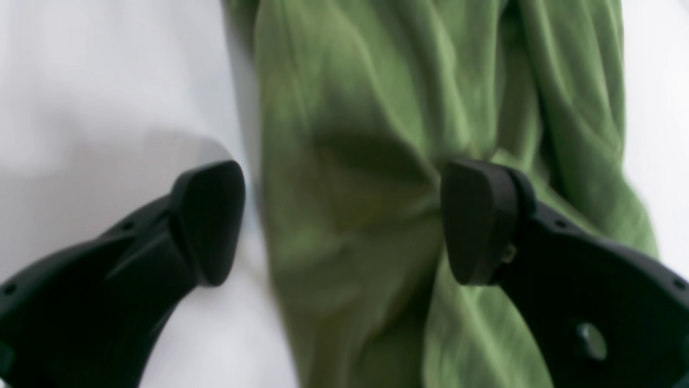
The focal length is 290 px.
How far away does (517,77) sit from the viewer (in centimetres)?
15.8

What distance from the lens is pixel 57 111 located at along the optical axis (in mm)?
105

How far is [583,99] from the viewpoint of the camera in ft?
0.51

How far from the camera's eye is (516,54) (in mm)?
159

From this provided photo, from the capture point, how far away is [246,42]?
0.13 m

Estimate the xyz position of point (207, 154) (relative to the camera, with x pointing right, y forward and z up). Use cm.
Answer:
(-6.0, 12.3, 1.8)

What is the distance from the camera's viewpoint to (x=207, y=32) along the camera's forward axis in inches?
5.04

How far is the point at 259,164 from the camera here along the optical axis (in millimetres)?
113

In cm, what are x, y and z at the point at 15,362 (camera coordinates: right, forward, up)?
(-5.1, 4.3, -2.5)

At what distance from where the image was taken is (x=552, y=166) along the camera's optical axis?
160mm

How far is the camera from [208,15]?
12.9 centimetres

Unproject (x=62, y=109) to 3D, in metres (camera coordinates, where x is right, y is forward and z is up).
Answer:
(-0.106, 0.105, 0.032)
